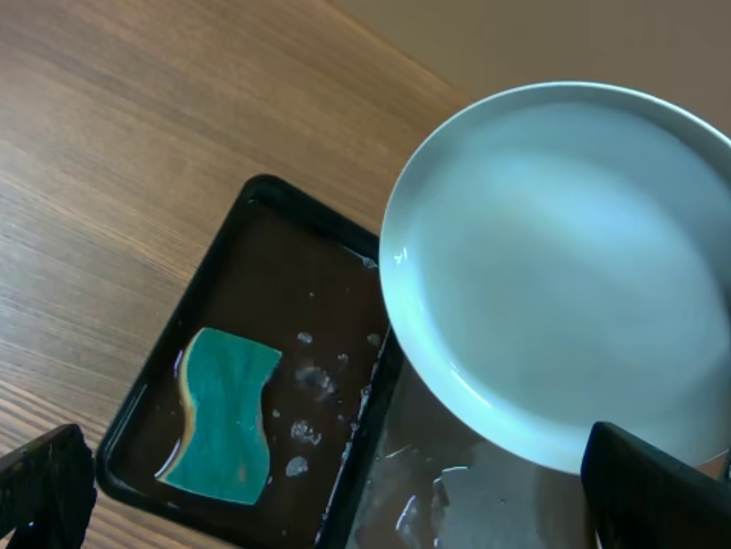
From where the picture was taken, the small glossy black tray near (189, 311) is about 38.5 cm away.
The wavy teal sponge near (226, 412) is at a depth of 35.6 cm.
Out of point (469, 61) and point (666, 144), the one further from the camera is point (469, 61).
